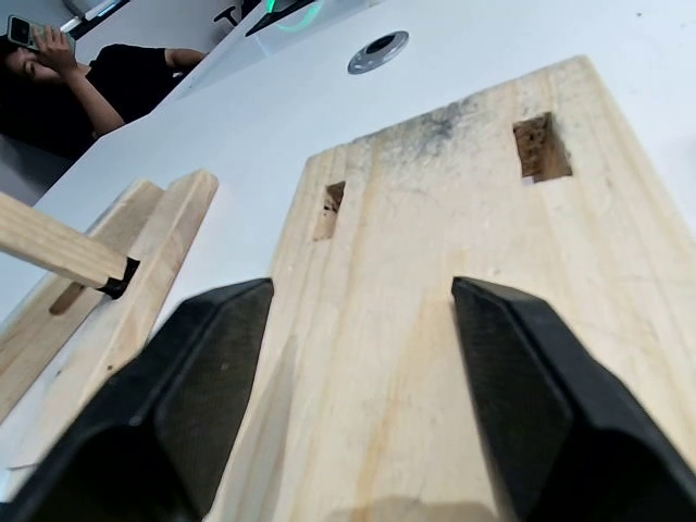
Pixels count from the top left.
Identify the one closer to the camera: pixel (649, 291) or pixel (177, 206). Use a full sentence. -> Between pixel (649, 291) and pixel (177, 206), the lens is nearest to pixel (649, 291).
How far does the camera sit from pixel (617, 310) in mm? A rough figure will do. Use a full sentence. -> The range from the camera to pixel (617, 310) is 81 mm.
Can you tell how far pixel (614, 280) is from the camera in mm? A rough figure will do. Use a full sentence. -> The distance from the camera to pixel (614, 280) comes out to 85 mm.
Where along the depth axis is pixel (594, 193), counting from the camera in mm? A rough figure will do. Use a full sentence. -> Seen from the camera, pixel (594, 193) lies at a depth of 99 mm.
From the camera, how far is pixel (190, 342) in mm? A rough figure will do. Use a full sentence. -> The distance from the camera to pixel (190, 342) is 62 mm.
Estimate depth: pixel (436, 502). Report lengths in mm. A rough figure will do. Use a full sentence. -> The camera is separated from pixel (436, 502) by 77 mm.
How far off is pixel (614, 280) from pixel (436, 502) in mm? A rough figure will do. Use a full sentence. -> From pixel (436, 502) to pixel (614, 280) it is 71 mm.
